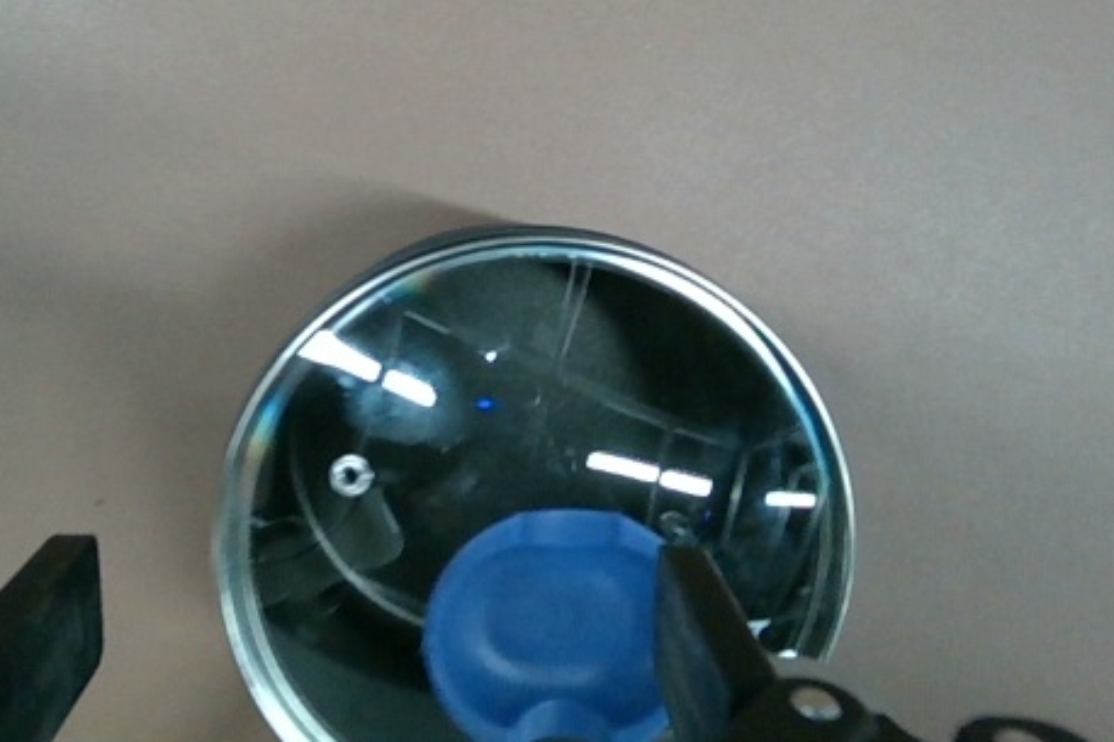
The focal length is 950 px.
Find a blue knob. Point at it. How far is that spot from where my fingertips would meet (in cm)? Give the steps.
Where the fingertips would meet: pixel (379, 598), depth ≈ 16.4 cm
Blue knob: pixel (541, 636), depth ≈ 20.6 cm
Ahead = object depth − fingertip depth = 20.6 − 16.4 = 4.2 cm
Right of the fingertips ≈ 3.3 cm
Down from the fingertips ≈ 2.4 cm
Distance = √(ahead² + right² + down²) = √(4.2² + 3.3² + 2.4²) = 5.9 cm
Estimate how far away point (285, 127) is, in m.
0.33
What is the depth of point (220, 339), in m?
0.33
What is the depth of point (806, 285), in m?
0.33
